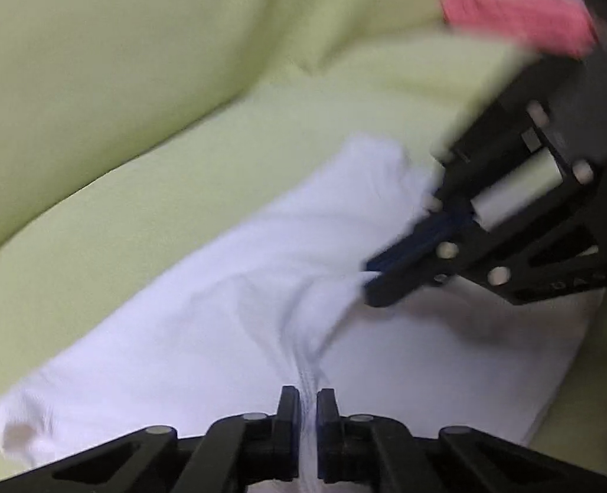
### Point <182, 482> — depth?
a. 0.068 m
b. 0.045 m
a. 0.068 m

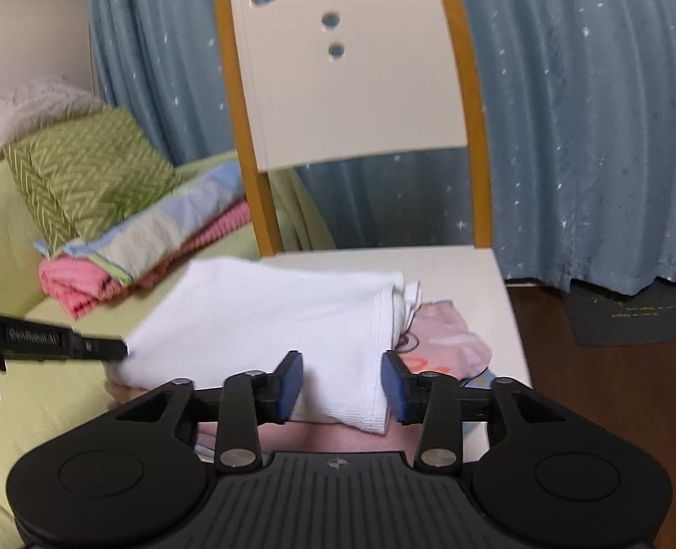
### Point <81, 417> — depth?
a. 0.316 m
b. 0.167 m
a. 0.316 m

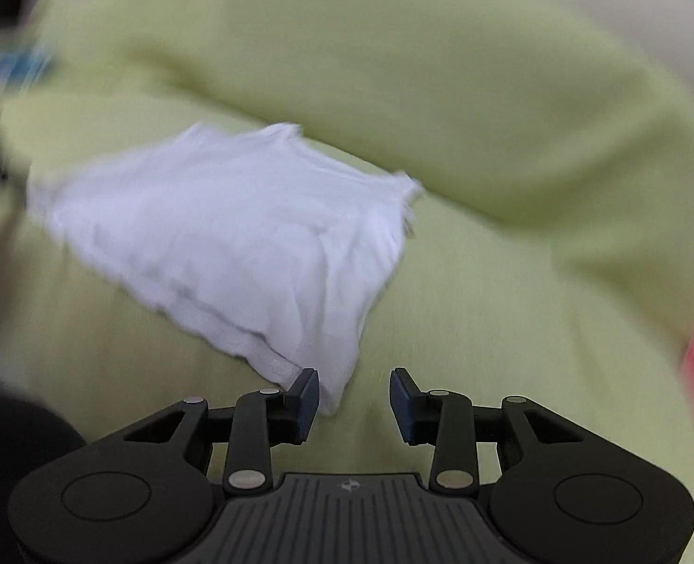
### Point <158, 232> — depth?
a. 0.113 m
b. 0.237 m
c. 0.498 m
b. 0.237 m

